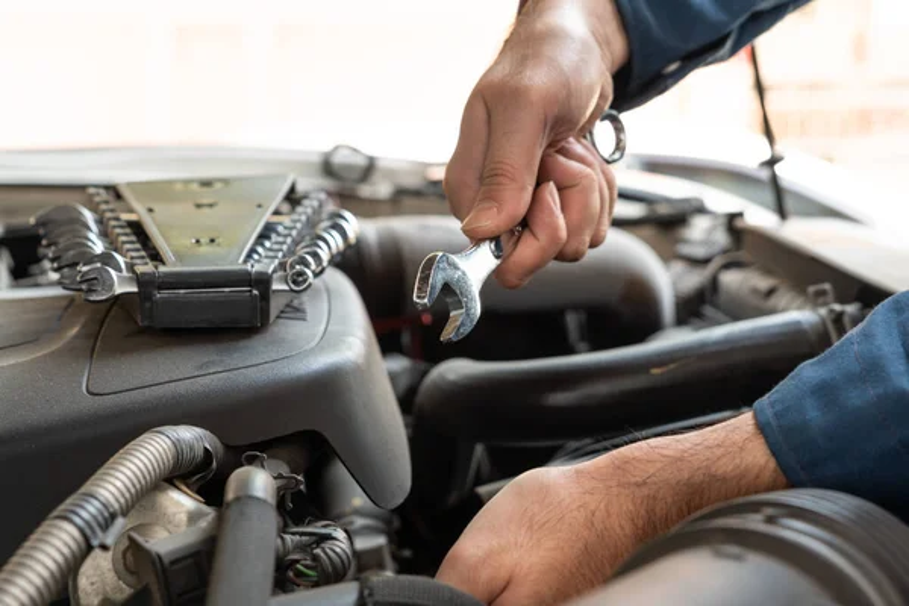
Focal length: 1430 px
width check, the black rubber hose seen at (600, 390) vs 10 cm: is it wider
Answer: no
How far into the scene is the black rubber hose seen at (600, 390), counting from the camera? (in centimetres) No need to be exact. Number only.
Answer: 100
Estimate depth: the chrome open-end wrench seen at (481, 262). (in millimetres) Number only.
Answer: 922
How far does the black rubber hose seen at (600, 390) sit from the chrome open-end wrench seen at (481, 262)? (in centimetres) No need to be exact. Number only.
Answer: 15
